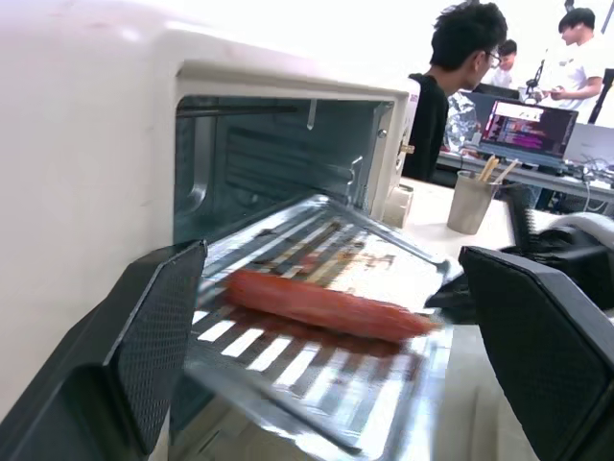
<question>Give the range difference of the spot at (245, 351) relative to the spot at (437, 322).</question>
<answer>Roughly -53 mm</answer>
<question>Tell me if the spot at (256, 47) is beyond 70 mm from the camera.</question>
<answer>Yep</answer>
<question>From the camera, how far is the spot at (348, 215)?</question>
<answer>Roughly 342 mm</answer>
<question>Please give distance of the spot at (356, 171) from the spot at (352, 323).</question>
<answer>Roughly 194 mm</answer>
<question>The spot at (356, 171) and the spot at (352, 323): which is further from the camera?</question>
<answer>The spot at (356, 171)</answer>
